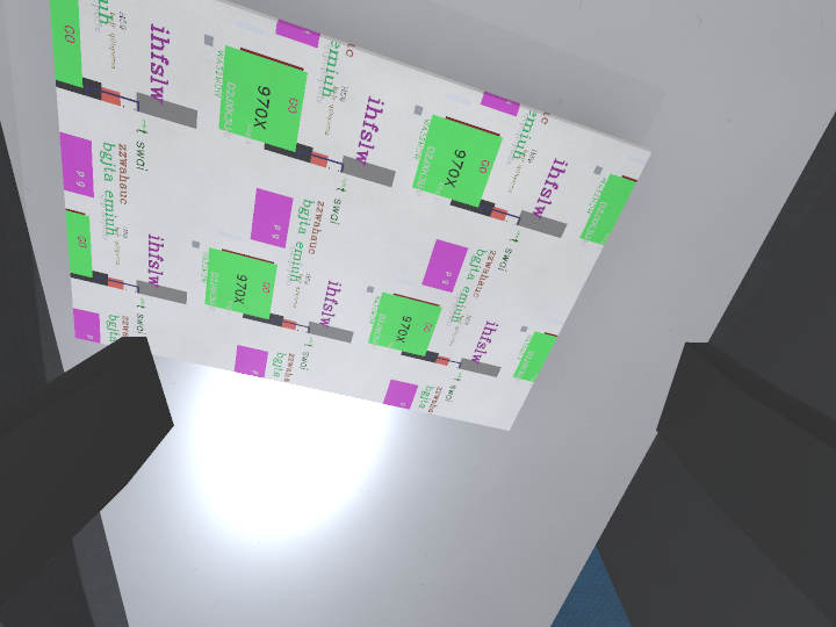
Measured against the claw, the book lies left.
Lining my fingers up with the point at (230, 593) takes a sideways move of 13.5 cm to the left.
Measured along the approach axis, the fingertips are short of the book by 8.5 cm.
In the end effector's own frame, reaching the point at (383, 439) takes a move of 1.9 cm to the left, 11.4 cm down and 10.8 cm forward.
I need to move sideways to line up with the point at (581, 519), and the move is 10.8 cm to the right.
Along the gripper's pointing direction, the point at (581, 519) lies ahead of the fingertips by 11.4 cm.
The axial distance from the jaws to the point at (230, 593) is 10.7 cm.
